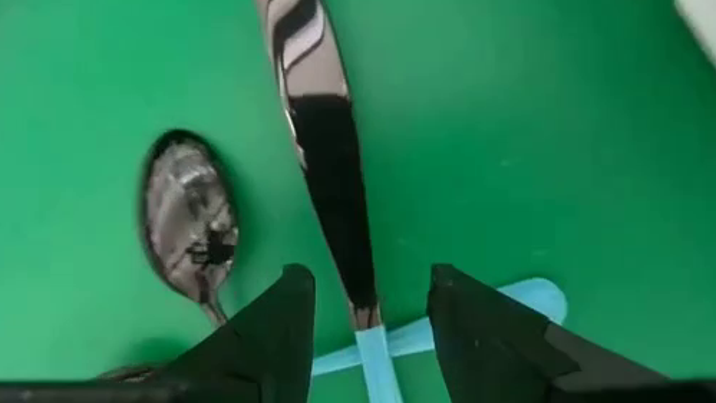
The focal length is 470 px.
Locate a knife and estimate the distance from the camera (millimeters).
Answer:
(324,134), 137 millimeters

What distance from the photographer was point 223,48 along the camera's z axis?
142 mm

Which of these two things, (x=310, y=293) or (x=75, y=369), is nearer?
(x=310, y=293)

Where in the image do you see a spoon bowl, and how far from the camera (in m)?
(188, 220), 0.139 m

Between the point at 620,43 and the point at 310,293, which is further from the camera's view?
the point at 620,43

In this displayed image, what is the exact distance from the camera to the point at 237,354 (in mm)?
63

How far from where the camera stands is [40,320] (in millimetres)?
153

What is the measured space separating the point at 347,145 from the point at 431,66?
3.4cm

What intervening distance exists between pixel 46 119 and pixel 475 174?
0.14 metres

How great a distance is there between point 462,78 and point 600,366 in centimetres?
9.7

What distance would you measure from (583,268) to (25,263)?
0.599 ft

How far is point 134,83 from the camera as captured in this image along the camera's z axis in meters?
0.14

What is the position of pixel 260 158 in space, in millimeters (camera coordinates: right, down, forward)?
(-31, -14, 145)

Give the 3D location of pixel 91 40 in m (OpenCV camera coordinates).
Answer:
(-0.086, -0.052, 0.144)

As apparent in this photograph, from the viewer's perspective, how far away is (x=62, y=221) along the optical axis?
150 mm

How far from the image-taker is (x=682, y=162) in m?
0.14

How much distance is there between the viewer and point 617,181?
0.14 m

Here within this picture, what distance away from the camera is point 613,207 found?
14.2 cm
